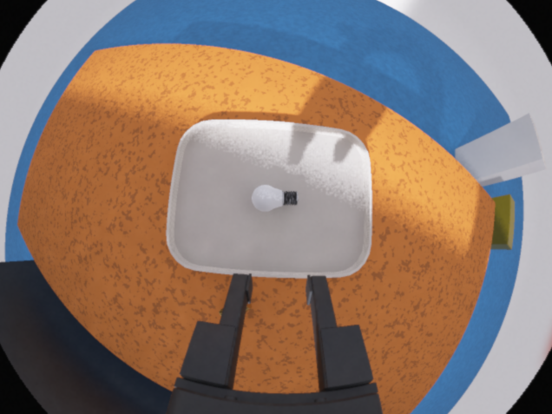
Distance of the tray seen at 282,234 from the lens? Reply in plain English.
About 22.2 cm.
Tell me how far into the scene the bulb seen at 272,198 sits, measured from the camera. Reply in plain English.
The depth is 19.9 cm.
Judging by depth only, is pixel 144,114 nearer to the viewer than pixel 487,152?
Yes.
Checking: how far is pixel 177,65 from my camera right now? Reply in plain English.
Depth: 24.8 cm.
